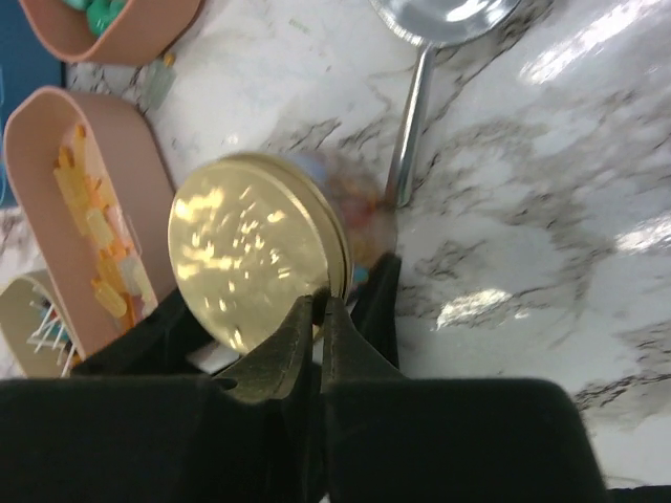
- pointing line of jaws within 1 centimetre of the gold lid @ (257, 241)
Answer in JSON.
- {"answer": false}
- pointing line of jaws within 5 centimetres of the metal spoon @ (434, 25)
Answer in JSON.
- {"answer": false}
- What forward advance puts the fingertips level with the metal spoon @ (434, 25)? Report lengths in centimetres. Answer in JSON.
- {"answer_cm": 7.4}
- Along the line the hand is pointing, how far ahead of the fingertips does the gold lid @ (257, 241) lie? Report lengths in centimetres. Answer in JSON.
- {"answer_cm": 2.3}
